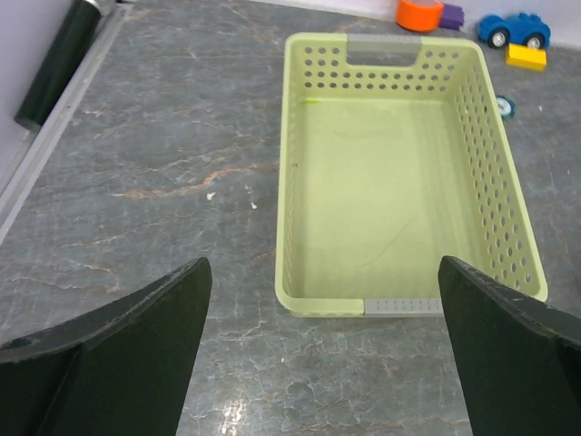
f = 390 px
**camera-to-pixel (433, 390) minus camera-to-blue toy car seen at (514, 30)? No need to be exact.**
-17 cm

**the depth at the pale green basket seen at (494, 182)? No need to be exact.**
36 cm

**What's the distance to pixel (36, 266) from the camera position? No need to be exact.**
39 cm

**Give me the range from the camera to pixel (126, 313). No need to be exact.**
10 cm

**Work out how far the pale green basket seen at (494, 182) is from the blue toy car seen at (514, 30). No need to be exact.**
28 cm

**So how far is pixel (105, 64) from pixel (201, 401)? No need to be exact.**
42 cm

